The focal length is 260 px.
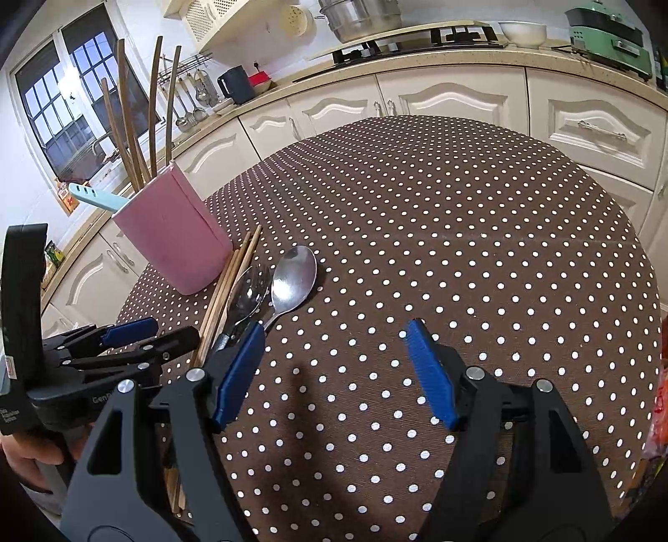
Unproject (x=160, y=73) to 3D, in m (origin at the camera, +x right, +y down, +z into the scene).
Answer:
(-1.119, -1.173, 1.029)

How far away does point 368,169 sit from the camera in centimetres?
26.1

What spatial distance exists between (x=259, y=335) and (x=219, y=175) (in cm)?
120.6

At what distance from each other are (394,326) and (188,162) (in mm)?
1181

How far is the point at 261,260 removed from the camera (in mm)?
215

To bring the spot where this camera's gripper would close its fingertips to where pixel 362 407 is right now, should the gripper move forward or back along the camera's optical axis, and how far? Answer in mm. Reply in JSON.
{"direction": "back", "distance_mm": 22}

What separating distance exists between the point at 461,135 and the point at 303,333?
0.895 feet

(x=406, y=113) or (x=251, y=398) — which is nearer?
(x=251, y=398)

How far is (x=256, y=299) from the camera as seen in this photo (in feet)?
0.580

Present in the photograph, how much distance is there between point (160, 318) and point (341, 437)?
21.4 cm

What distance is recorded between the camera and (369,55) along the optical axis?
0.616 metres

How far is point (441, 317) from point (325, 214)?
141 mm

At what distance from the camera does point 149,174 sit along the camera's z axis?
164mm

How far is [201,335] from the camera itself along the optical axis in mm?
173

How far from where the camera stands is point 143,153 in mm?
1177

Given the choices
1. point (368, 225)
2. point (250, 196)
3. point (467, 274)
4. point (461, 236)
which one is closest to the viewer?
point (467, 274)

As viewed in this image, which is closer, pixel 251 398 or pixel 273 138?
pixel 251 398

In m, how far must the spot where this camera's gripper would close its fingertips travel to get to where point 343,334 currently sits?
0.012

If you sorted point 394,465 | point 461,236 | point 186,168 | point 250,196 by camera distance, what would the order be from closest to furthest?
point 394,465
point 461,236
point 250,196
point 186,168

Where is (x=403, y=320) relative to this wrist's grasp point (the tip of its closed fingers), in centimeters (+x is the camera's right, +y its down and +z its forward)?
(3.5, -0.2, 0.3)

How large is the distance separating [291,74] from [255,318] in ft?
5.589

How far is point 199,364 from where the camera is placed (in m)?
0.155

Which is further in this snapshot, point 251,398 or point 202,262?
point 202,262

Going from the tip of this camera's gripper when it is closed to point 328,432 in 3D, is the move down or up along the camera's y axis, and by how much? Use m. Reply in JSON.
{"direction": "down", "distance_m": 0.047}

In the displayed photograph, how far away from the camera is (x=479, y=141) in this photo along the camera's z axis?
230 millimetres

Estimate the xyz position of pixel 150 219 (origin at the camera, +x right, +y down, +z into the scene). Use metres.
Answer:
(-0.151, -0.030, 0.169)

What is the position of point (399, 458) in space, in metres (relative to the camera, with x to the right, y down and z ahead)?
(0.027, 0.086, 0.083)
